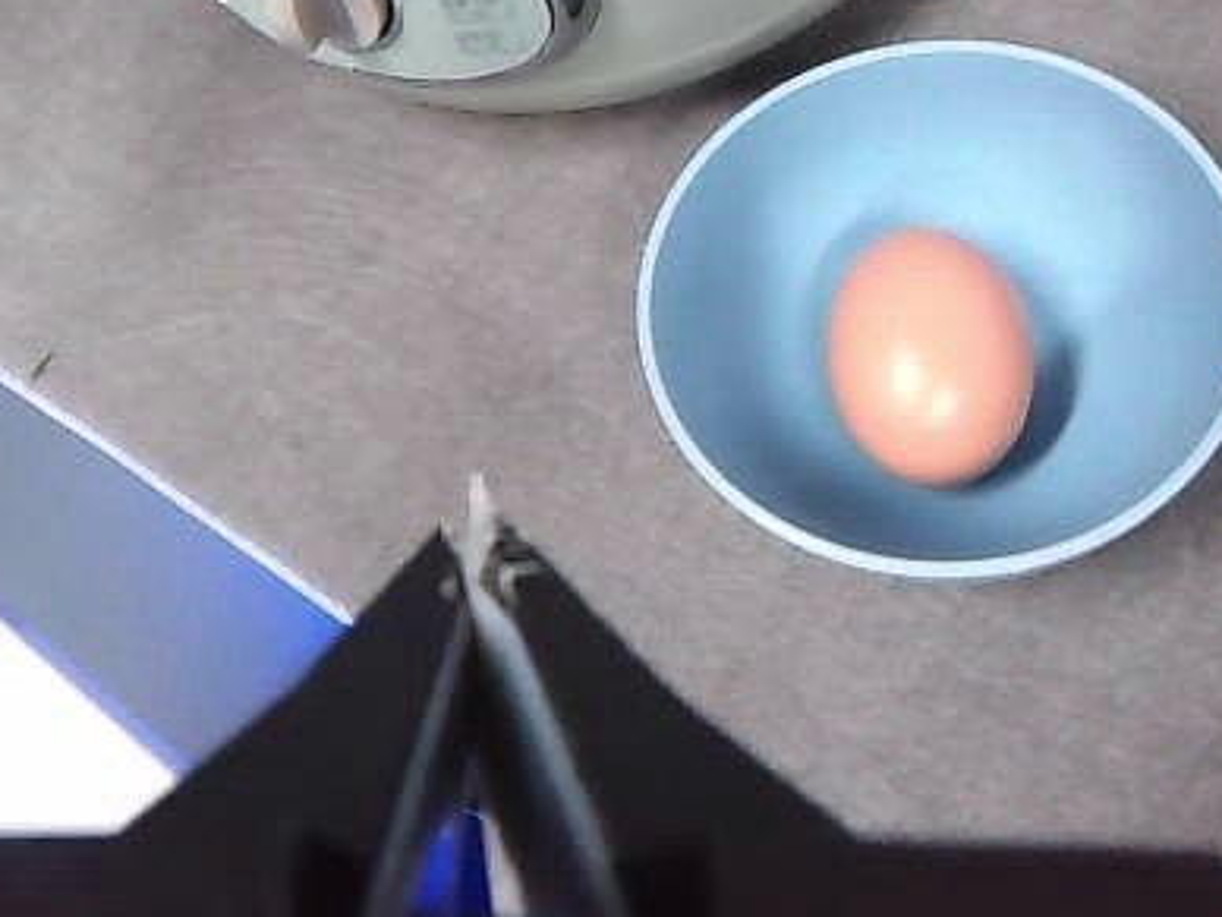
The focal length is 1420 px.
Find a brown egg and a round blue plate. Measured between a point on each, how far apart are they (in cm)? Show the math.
Brown egg: at (930, 357), depth ≈ 30.2 cm
Round blue plate: at (1163, 181), depth ≈ 29.5 cm
Gap in the image plane ≈ 5.9 cm
Depth gap = 30.2 - 29.5 = 0.7 cm
Straight-line distance = √(gap in the image plane² + depth gap²) = √(5.9² + 0.7²) = 5.9 cm
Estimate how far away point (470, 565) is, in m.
0.118
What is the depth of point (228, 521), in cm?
38.1
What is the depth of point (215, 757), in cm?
8.8
